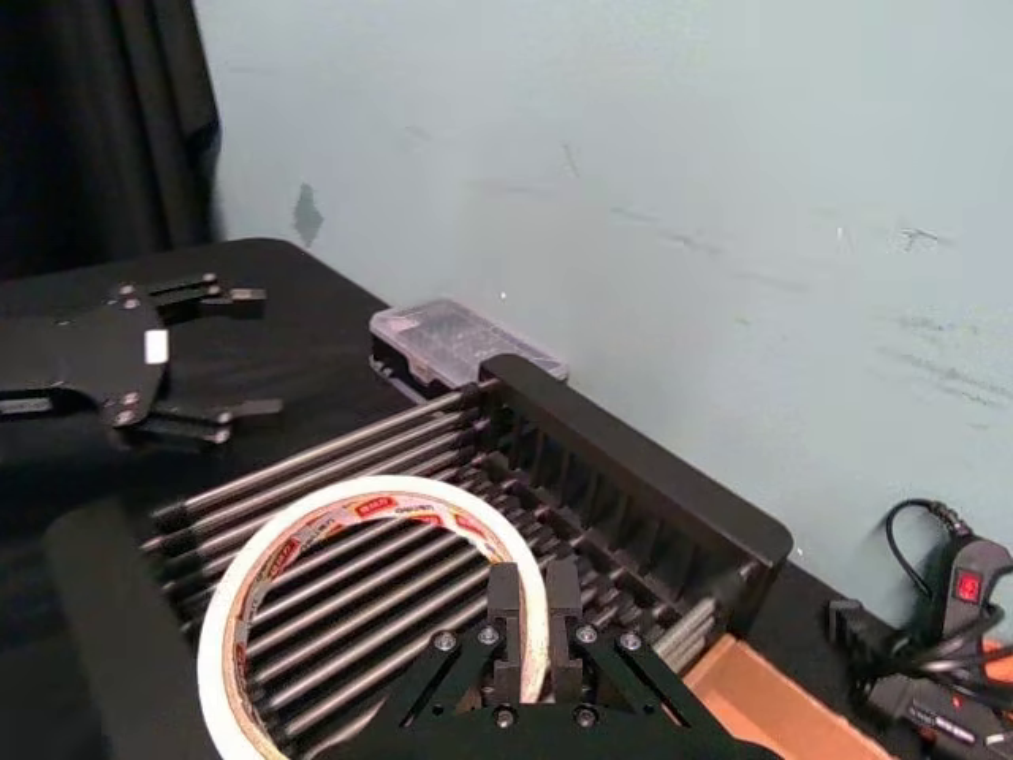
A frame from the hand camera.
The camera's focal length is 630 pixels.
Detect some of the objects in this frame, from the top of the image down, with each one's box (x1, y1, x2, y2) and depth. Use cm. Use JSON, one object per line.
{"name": "clear plastic box", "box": [370, 299, 568, 388], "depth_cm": 51.2}
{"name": "black dish rack", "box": [46, 356, 791, 760], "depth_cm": 34.1}
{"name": "orange cardboard box", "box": [684, 636, 893, 760], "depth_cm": 30.5}

